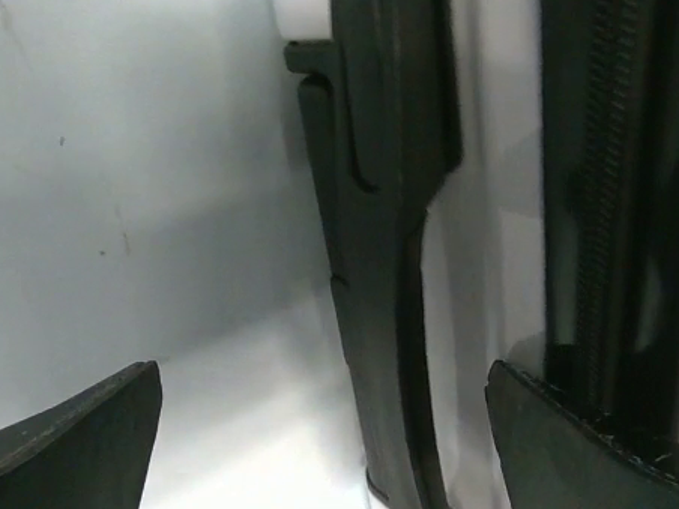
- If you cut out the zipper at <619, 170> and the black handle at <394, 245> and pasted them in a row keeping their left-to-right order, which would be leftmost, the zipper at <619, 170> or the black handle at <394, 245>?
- the black handle
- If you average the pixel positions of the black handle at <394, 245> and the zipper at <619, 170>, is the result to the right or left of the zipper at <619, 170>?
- left
